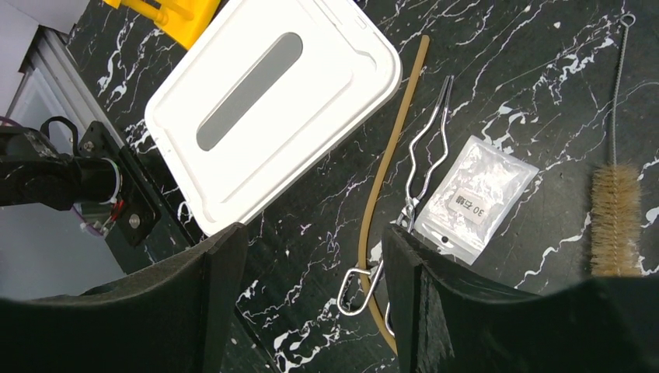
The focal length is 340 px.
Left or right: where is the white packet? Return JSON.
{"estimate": "right"}

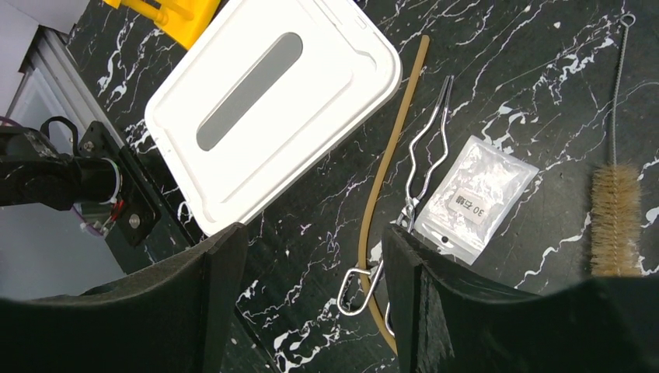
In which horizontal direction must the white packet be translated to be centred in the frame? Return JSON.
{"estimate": "left"}

